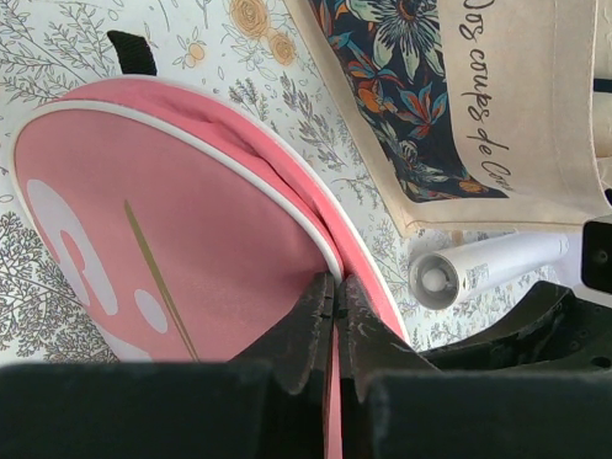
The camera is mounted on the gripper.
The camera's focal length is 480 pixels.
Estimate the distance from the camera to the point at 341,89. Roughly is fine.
46 cm

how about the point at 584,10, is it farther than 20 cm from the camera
yes

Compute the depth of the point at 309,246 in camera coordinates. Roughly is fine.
14 cm

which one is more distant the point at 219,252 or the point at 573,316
the point at 573,316

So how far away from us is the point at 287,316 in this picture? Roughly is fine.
11 cm

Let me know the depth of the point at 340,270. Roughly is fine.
14 cm

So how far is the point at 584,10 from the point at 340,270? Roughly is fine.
23 cm

